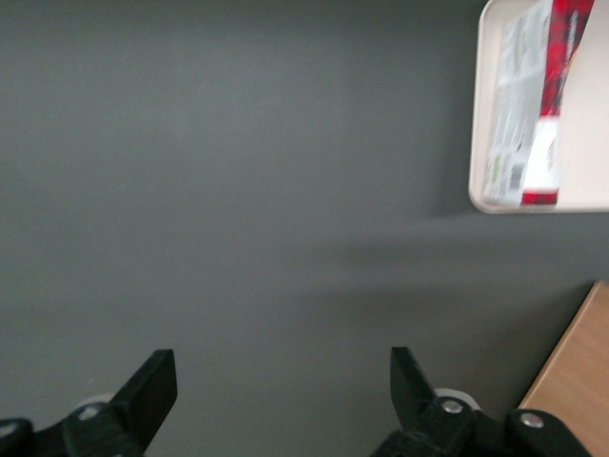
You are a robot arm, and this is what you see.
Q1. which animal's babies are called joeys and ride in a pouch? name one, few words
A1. A kangaroo

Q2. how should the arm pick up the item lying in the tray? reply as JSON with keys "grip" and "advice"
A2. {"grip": "gentle", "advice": "Pinch the packet lightly near its middle and lift straight up so it clears the tray rim."}

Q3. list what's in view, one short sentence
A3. A pale tray holding a packet with red plaid, part of a brown wood-look object, and two black gripper fingers over a grey surface.

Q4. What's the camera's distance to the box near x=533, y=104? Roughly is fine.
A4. 40 cm

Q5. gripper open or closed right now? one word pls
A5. Open

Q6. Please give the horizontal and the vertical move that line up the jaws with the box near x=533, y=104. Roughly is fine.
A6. right: 26 cm, then up: 15 cm

